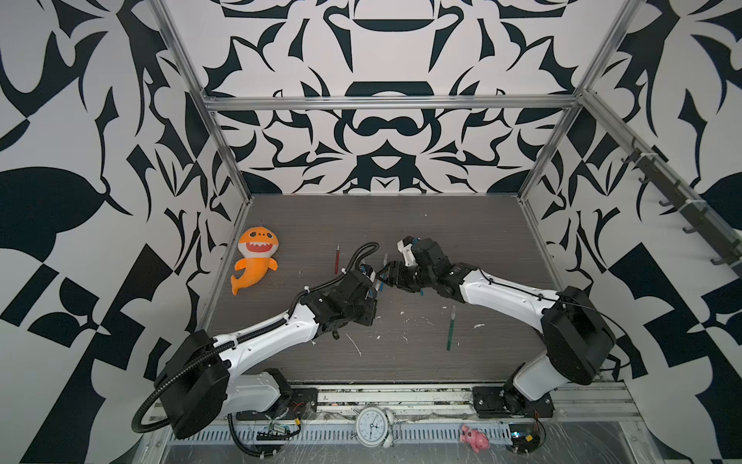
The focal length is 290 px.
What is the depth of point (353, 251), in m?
0.638
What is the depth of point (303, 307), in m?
0.574
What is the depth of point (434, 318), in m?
0.900
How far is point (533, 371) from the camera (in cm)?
58.4
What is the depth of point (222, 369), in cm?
41.8
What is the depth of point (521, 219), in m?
1.195
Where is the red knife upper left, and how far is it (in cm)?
(336, 265), 101.2 cm
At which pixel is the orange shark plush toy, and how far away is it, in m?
(257, 245), 0.966 m
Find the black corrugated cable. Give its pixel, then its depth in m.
(285, 318), 0.520 m
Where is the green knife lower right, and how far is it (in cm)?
(452, 321), 89.4 cm
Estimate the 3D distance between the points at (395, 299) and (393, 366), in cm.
19.7
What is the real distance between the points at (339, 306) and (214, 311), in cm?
54.4
